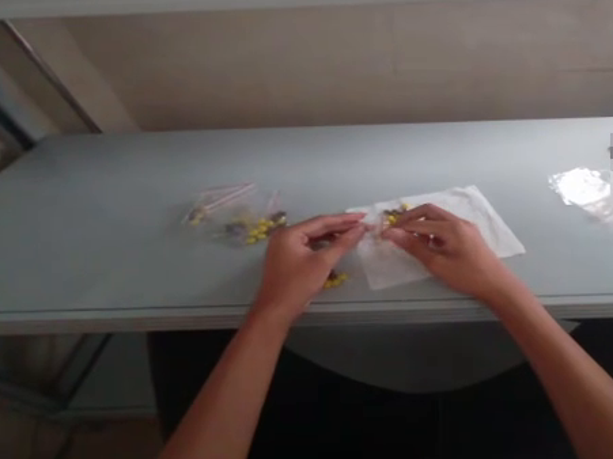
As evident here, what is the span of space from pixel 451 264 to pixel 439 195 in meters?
0.171

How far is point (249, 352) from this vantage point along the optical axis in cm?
42.7

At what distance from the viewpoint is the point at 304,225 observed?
46.2 cm

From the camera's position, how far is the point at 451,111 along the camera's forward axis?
0.968m

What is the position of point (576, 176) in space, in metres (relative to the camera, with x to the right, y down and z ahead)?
(0.348, -0.080, 0.510)

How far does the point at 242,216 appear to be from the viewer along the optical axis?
1.891 feet

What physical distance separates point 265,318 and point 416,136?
394 millimetres

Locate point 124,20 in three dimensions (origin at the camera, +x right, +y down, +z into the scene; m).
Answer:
(-0.340, -0.502, 0.782)

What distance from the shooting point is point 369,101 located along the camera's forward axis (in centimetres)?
94.2

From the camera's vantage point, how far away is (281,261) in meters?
0.443

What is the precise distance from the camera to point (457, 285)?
41.2 cm

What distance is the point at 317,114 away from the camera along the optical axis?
39.05 inches

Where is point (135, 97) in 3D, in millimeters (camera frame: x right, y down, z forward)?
(-356, -364, 945)

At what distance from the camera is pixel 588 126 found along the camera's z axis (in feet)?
1.824
